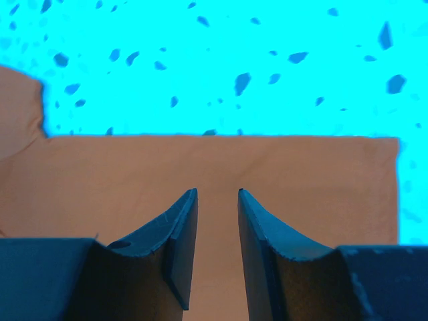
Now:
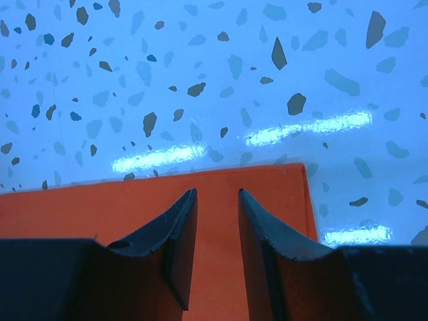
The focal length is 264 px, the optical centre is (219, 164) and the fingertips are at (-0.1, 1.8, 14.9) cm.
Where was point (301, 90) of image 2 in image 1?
[403, 72]
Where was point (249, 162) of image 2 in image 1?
[340, 132]
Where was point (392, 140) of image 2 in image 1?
out of view
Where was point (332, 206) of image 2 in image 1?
[417, 184]
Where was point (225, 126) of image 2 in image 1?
[322, 96]
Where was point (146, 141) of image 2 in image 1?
[236, 100]
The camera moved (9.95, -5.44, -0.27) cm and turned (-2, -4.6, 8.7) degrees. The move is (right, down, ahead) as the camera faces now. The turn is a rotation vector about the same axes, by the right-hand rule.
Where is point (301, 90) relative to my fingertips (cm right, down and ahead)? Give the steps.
Same point in image 1: (403, 72)
Lens distortion: small
Without the rotation = (403, 72) rotated by (2, 4.6, -8.7) degrees = (421, 25)
Shift in x = 421 - 301 = 120 px
Pixels from centre = 421 - 219 = 202 px
Depth = (focal length * move right - pixels from centre * move ahead) / shift = (264 * 9.95 - 202 * (-0.27)) / 120 = (2626.8 - (-54.54)) / 120 = 2681.34 / 120 = 22.3 cm
Right of the camera = (x - centre x) * depth / focal length = (301 - 219) * 22.3 / 264 = 6.9 cm
Down from the camera = (y - centre y) * depth / focal length = (90 - 164) * 22.3 / 264 = -6.3 cm
From the fingertips = (right, down, depth) - fingertips = (6.9, -6.3, 22.3) - (-0.1, 1.8, 14.9) = (7.0, -8.1, 7.4) cm
Between the fingers? no
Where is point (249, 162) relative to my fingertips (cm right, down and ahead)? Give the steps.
Same point in image 1: (340, 132)
Lens distortion: small
Without the rotation = (340, 132) rotated by (2, 4.6, -8.7) degrees = (360, 101)
Shift in x = 360 - 249 = 111 px
Pixels from centre = 360 - 219 = 141 px
Depth = (focal length * move right - pixels from centre * move ahead) / shift = (264 * 9.95 - 141 * (-0.27)) / 111 = (2626.8 - (-38.07)) / 111 = 2664.87 / 111 = 24.0 cm
Right of the camera = (x - centre x) * depth / focal length = (249 - 219) * 24.0 / 264 = 2.7 cm
Down from the camera = (y - centre y) * depth / focal length = (162 - 164) * 24.0 / 264 = -0.2 cm
From the fingertips = (right, down, depth) - fingertips = (2.7, -0.2, 24.0) - (-0.1, 1.8, 14.9) = (2.8, -2.0, 9.1) cm
Between the fingers? no
